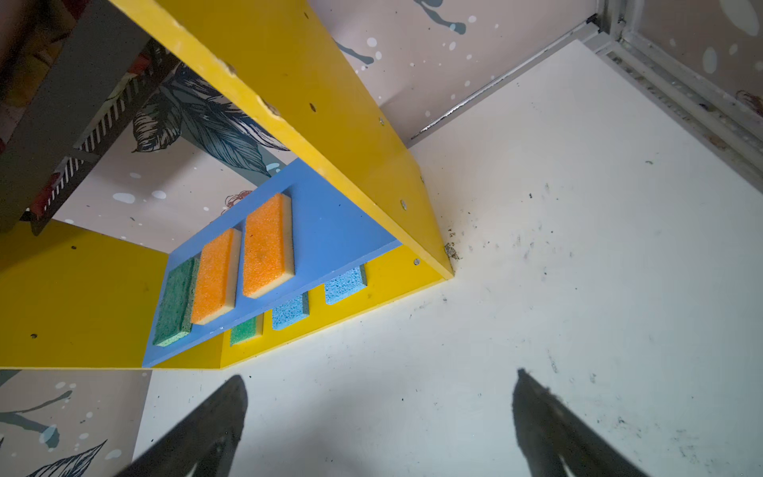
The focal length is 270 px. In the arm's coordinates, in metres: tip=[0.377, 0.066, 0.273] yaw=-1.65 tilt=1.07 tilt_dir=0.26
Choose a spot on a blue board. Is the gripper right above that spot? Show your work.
Blue board: at (340, 239)
Spot straight below the gripper: (501, 390)
Gap right in the picture ≈ -0.114 m
Gap up in the picture ≈ 0.138 m
Picture right, in the arm's axes = (cos(yaw), sin(yaw)) = (cos(-1.65), sin(-1.65)) = (-0.079, -0.997)
Picture up, in the arm's axes = (-sin(yaw), cos(yaw)) = (0.997, -0.079)
Move = gap right × picture right + gap up × picture up = -0.114 × (-0.079, -0.997) + 0.138 × (0.997, -0.079) = (0.147, 0.103) m
New position = tip + move = (0.377, 0.066) + (0.147, 0.103) = (0.524, 0.169) m
Length of the move = √(0.147² + 0.103²) = 0.179 m
Lined up (within 0.02 m)? 0.179 ≥ 0.02, so no
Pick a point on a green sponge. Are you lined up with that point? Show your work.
Green sponge: at (173, 323)
Spot straight below the gripper: (501, 390)
Gap right in the picture ≈ -0.410 m
Gap up in the picture ≈ 0.084 m
Picture right, in the arm's axes = (cos(yaw), sin(yaw)) = (cos(-1.65), sin(-1.65)) = (-0.079, -0.997)
Picture up, in the arm's axes = (-sin(yaw), cos(yaw)) = (0.997, -0.079)
Move = gap right × picture right + gap up × picture up = -0.410 × (-0.079, -0.997) + 0.084 × (0.997, -0.079) = (0.116, 0.402) m
New position = tip + move = (0.377, 0.066) + (0.116, 0.402) = (0.493, 0.468) m
Length of the move = √(0.116² + 0.402²) = 0.418 m
Lined up (within 0.02 m)? 0.418 ≥ 0.02, so no
